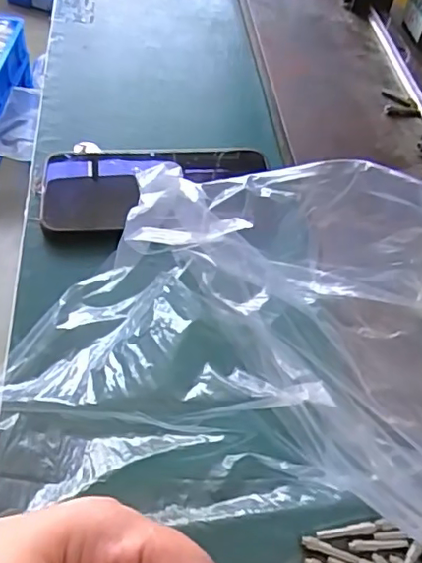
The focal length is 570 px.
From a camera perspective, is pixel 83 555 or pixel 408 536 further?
pixel 408 536

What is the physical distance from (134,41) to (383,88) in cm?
23.3

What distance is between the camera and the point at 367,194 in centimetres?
25.0

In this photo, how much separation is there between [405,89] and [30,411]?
0.379 m

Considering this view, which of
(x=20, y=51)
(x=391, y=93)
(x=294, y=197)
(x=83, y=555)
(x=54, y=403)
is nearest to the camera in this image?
(x=83, y=555)

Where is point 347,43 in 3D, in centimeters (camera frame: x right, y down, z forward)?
(12.5, -21.8, 49.9)

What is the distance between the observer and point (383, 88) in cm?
46.2

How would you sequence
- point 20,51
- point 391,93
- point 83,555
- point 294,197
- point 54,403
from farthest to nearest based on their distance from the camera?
point 20,51 > point 391,93 > point 54,403 > point 294,197 > point 83,555

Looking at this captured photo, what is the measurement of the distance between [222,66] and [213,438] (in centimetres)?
34.6

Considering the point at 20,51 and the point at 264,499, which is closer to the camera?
the point at 264,499

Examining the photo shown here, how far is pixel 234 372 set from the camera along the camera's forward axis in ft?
0.873

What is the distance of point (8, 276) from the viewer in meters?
1.239

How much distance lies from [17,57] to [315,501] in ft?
5.091

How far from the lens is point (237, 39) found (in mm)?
532

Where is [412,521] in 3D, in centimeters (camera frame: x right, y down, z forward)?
(9.7, 11.3, 28.8)

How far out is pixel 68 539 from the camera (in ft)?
0.682

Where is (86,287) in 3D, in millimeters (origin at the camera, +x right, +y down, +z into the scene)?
(-73, 3, 330)

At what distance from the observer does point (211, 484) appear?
0.964 ft

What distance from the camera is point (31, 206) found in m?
0.385

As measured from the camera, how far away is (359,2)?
1.731 ft

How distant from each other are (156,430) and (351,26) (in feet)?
1.377

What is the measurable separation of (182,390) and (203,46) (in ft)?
1.222

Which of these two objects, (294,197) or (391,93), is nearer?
(294,197)
